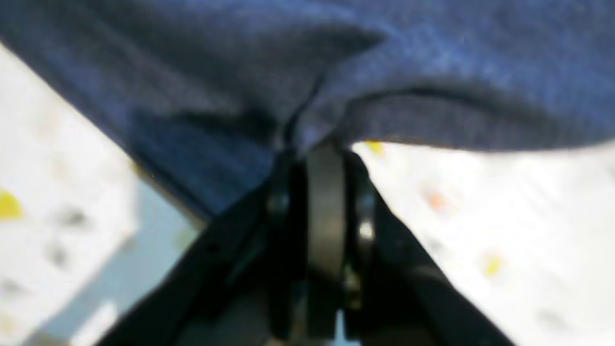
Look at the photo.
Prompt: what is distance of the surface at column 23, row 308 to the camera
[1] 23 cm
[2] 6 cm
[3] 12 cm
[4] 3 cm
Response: 3

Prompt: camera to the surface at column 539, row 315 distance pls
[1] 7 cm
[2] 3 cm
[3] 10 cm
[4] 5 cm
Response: 3

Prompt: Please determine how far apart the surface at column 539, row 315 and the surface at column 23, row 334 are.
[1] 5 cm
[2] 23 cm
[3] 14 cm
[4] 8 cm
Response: 3

